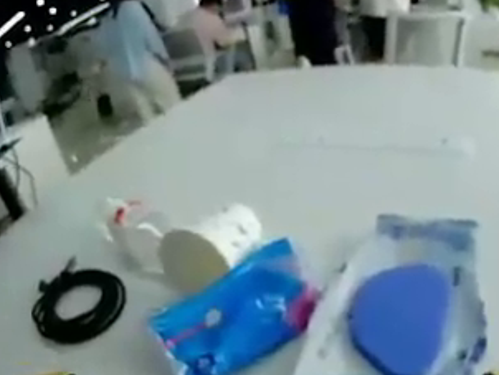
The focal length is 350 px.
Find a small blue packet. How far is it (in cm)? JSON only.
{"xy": [220, 331], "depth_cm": 24.9}
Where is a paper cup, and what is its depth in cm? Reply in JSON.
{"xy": [197, 253], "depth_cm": 26.9}
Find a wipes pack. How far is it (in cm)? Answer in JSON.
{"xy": [395, 336], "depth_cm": 22.6}
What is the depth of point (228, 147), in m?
0.59
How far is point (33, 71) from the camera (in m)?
4.09
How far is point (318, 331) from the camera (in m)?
0.24
